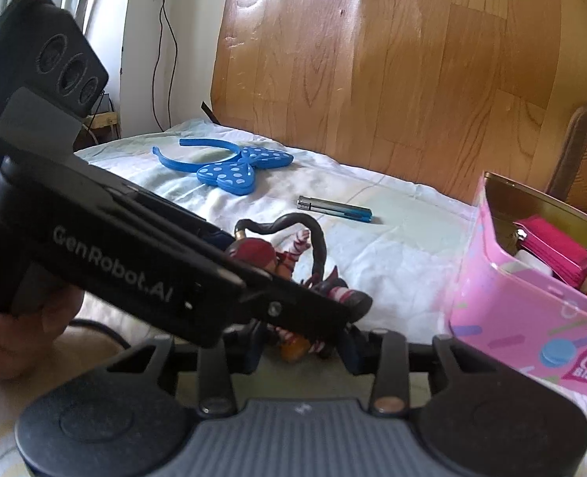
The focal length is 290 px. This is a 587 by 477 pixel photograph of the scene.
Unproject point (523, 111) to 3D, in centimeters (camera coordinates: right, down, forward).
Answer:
(33.8, -19.4, 30.3)

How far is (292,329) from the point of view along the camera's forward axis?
0.106 m

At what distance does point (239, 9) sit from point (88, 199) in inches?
25.72

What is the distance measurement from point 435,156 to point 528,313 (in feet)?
1.162

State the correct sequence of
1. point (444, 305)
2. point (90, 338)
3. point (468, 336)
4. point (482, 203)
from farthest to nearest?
point (482, 203)
point (444, 305)
point (468, 336)
point (90, 338)

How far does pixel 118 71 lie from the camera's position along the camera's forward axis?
0.580 metres

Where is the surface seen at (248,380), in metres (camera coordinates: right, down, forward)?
(-0.023, 0.071, 0.135)

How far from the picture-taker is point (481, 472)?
0.097 feet

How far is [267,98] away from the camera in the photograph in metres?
0.543

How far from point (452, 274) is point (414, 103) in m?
0.300

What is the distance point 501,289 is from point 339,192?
0.252m

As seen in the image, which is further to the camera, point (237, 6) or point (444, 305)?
point (237, 6)

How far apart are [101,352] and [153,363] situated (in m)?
0.101

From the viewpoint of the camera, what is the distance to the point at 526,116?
30.4cm

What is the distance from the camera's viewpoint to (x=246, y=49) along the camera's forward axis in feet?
1.709

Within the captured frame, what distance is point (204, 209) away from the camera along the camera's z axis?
28.8 cm

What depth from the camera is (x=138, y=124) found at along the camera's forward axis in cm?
69.7

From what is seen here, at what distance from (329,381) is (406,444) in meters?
0.104

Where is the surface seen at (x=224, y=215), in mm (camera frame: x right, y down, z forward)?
(-67, -22, 281)

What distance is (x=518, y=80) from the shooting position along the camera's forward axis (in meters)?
0.284

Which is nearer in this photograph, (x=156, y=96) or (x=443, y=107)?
(x=443, y=107)

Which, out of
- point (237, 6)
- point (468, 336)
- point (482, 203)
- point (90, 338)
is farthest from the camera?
point (237, 6)

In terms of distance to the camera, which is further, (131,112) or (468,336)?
(131,112)
